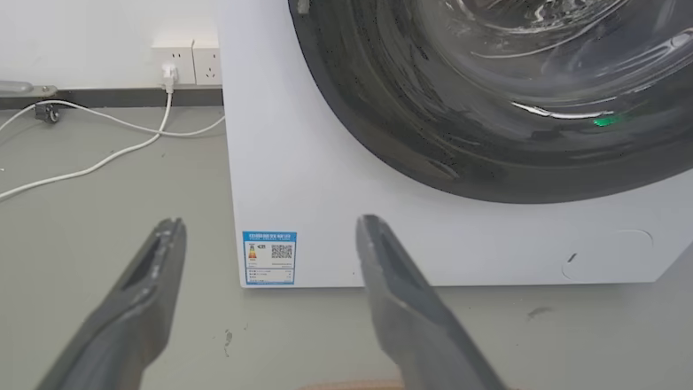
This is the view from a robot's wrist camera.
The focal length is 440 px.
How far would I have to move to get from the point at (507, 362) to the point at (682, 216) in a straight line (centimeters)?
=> 29.9 centimeters.
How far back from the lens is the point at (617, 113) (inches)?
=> 17.8 inches.
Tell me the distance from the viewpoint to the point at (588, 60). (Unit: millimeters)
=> 453 millimeters.
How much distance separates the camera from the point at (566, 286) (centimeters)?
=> 73.4 centimeters.
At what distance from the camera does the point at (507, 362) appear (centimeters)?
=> 61.9 centimeters.
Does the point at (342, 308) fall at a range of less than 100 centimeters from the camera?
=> Yes.
